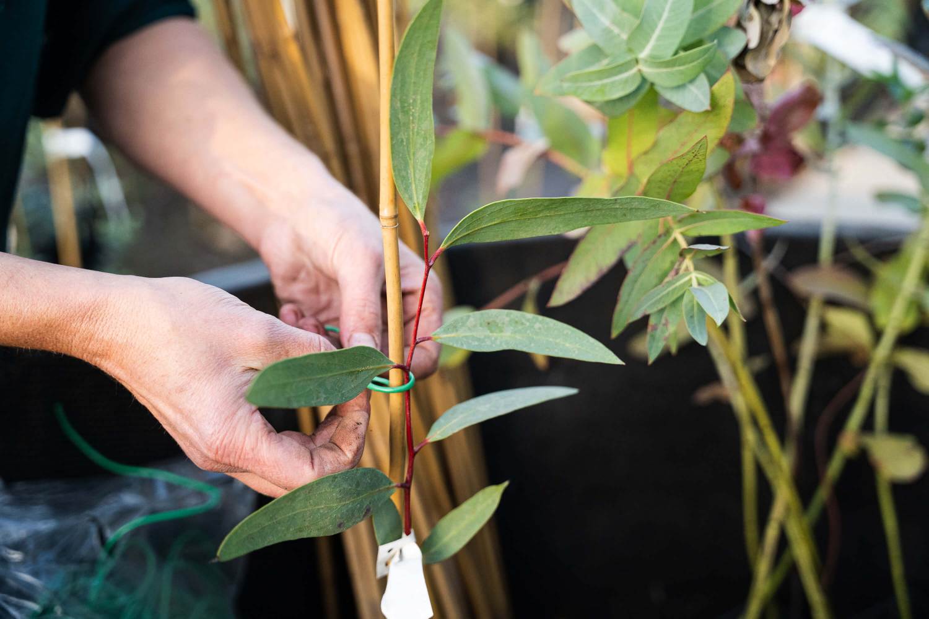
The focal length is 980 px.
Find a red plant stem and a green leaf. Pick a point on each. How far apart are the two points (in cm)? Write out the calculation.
Red plant stem: at (406, 375), depth ≈ 49.9 cm
Green leaf: at (553, 215), depth ≈ 45.4 cm
Difference in the image plane ≈ 10.5 cm
Depth difference = 49.9 − 45.4 = 4.5 cm
Straight-line distance = √(difference in the image plane² + depth difference²) = √(10.5² + 4.5²) = 11.4 cm
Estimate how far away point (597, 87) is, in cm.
52.9
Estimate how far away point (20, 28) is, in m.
0.680
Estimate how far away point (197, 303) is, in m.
0.507
